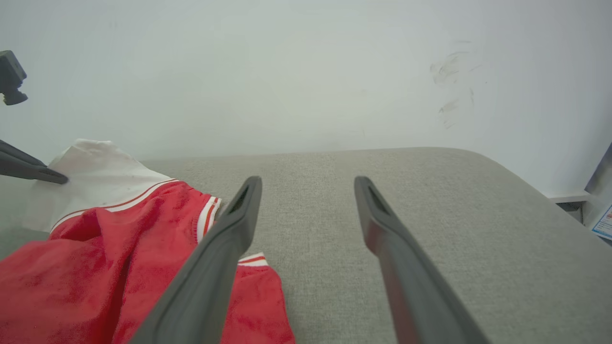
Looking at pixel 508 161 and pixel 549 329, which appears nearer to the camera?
pixel 549 329

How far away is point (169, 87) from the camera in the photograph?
0.553 m

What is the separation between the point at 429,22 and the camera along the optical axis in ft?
1.584

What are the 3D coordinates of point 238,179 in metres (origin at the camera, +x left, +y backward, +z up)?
(0.099, -0.349, -0.016)

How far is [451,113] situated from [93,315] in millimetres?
707

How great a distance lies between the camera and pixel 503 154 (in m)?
0.630

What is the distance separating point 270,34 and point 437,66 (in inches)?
15.03

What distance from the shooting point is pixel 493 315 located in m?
0.173

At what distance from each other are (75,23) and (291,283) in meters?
0.716

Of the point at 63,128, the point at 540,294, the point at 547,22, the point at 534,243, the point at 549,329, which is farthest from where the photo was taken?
the point at 63,128

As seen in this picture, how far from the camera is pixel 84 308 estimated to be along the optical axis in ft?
0.459

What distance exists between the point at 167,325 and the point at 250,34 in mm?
560

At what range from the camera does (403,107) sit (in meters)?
0.572

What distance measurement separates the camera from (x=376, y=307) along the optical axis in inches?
7.16

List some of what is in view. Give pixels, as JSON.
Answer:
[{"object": "blue-and-white label", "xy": [603, 222]}]

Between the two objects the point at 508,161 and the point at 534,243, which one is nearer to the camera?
the point at 534,243

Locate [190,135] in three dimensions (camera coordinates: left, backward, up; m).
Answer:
(0.304, -0.612, 0.090)

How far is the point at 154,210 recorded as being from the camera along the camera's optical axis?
0.757ft
